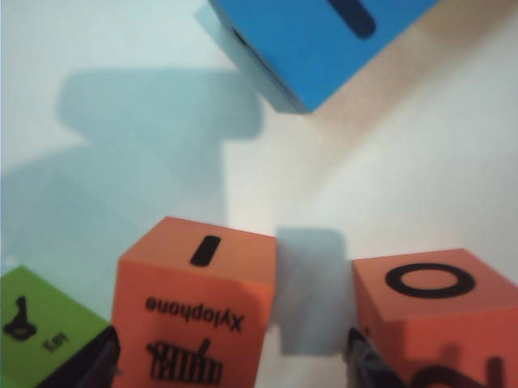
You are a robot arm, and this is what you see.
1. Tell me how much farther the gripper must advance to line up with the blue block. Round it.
About 0.05 metres.
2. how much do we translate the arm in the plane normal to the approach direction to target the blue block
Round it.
Right: 0.02 metres, up: 0.07 metres.
